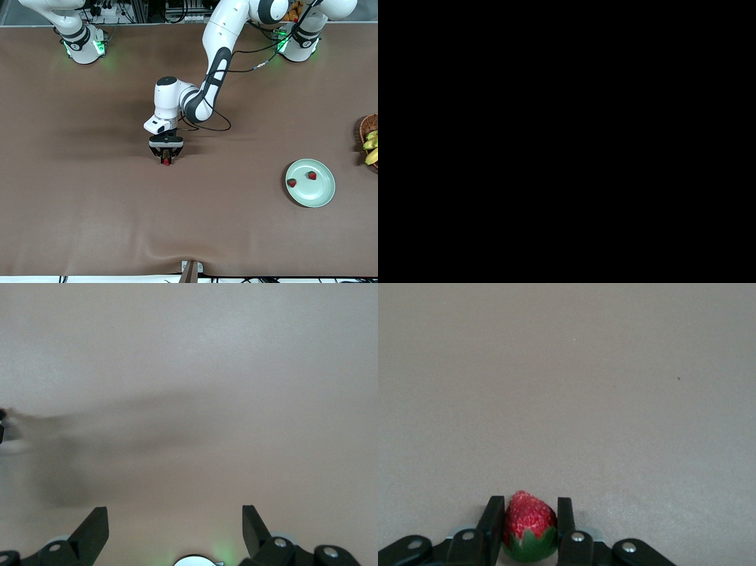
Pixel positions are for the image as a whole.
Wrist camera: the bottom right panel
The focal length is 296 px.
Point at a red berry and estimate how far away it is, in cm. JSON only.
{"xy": [529, 526], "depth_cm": 13.8}
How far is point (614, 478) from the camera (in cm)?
18.4
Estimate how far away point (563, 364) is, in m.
0.22
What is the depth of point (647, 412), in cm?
20.8
